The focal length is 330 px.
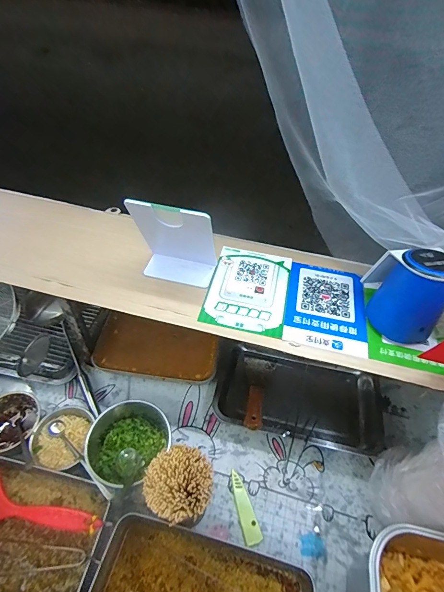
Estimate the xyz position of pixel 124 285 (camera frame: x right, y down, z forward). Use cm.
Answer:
(-15.6, -1.6, 52.8)

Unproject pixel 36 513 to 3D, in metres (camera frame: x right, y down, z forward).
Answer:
(-0.279, 0.325, 0.495)

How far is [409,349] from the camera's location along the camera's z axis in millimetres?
467

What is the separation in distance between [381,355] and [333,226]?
220 millimetres

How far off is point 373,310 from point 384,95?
28.0cm

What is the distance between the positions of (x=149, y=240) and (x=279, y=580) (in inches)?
21.53

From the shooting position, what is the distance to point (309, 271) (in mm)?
570

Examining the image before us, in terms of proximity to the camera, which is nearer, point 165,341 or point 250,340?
point 250,340

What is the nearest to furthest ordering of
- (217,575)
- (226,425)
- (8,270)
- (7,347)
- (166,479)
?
1. (166,479)
2. (217,575)
3. (8,270)
4. (226,425)
5. (7,347)

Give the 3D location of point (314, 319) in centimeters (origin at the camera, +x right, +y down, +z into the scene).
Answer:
(13.9, 3.6, 49.9)

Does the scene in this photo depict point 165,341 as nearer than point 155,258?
No

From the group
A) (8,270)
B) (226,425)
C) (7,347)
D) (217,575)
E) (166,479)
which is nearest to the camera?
(166,479)

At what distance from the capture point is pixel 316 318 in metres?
0.503

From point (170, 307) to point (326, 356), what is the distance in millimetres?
237

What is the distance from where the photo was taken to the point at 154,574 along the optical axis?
483 mm

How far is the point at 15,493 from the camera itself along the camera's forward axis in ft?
1.751

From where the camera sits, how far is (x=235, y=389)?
68.4 centimetres

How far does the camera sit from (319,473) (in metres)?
0.597

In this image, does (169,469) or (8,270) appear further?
(8,270)

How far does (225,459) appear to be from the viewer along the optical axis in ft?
1.980

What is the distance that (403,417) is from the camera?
681 mm

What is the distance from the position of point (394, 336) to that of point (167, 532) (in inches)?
17.99

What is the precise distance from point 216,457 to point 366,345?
341 mm
